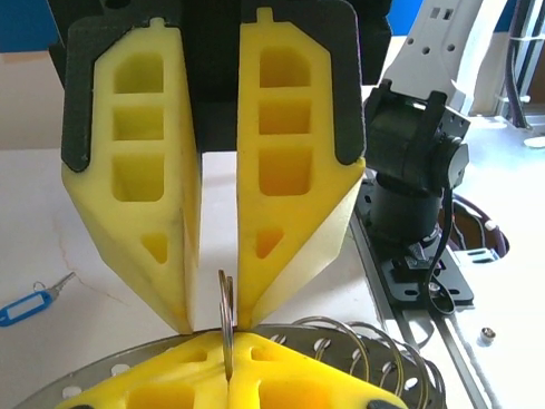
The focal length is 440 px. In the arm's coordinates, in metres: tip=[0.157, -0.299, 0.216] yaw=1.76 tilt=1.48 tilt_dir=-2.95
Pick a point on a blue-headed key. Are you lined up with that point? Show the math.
Blue-headed key: at (23, 310)
Spot straight below the gripper: (230, 357)
Offset right in the image ≈ -0.194 m
Offset up in the image ≈ 0.214 m
Image right, in the arm's axes = (cos(yaw), sin(yaw)) = (cos(1.76), sin(1.76)) = (-0.188, 0.982)
Image up, in the arm's axes = (-sin(yaw), cos(yaw)) = (-0.982, -0.188)
Move = offset right × image right + offset up × image up = -0.194 × (-0.188, 0.982) + 0.214 × (-0.982, -0.188) = (-0.174, -0.231) m
Goal = tip + move = (0.157, -0.299) + (-0.174, -0.231) = (-0.017, -0.530) m
Length of the move = √((-0.174)² + (-0.231)²) = 0.289 m
Lined up (within 0.02 m)? 0.289 ≥ 0.02, so no
